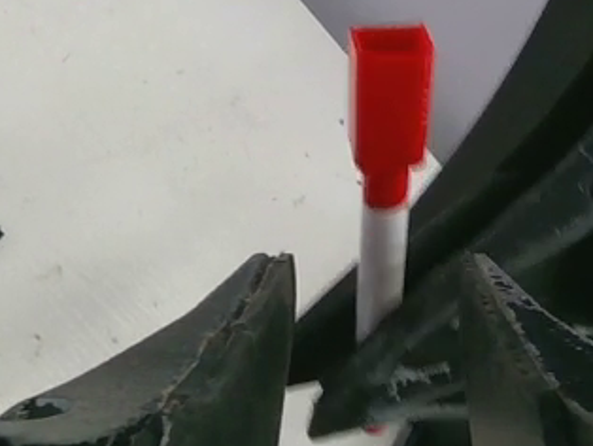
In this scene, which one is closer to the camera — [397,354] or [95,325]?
[397,354]

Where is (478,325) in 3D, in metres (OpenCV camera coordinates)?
(0.031, 0.017, 0.124)

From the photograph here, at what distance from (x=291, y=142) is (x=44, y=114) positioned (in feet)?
0.670

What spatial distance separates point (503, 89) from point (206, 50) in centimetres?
45.5

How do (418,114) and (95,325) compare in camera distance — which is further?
(95,325)

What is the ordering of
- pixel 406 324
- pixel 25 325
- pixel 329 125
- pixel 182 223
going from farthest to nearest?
pixel 329 125
pixel 182 223
pixel 25 325
pixel 406 324

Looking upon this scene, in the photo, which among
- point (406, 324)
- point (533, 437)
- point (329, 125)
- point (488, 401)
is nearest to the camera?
point (533, 437)

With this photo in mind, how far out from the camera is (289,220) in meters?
0.567

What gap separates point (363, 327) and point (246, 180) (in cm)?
40.7

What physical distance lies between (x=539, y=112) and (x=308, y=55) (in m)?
0.535

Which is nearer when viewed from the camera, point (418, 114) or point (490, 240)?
point (418, 114)

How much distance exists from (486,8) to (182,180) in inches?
13.46

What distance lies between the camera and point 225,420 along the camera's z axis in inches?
3.72

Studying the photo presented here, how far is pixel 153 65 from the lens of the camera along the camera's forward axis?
554 mm

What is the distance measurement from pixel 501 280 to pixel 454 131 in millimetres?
644

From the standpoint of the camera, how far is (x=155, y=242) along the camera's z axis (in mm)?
482

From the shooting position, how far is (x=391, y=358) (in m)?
0.154

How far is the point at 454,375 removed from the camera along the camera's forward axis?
16.9cm

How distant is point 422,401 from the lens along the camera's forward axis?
0.547 feet

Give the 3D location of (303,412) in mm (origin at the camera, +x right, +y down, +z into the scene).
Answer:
(5, 123, 491)

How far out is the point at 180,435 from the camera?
2.94 inches

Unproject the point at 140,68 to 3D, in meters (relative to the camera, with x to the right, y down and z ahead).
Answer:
(-0.111, -0.112, 0.544)

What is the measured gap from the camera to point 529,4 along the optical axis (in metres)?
0.648
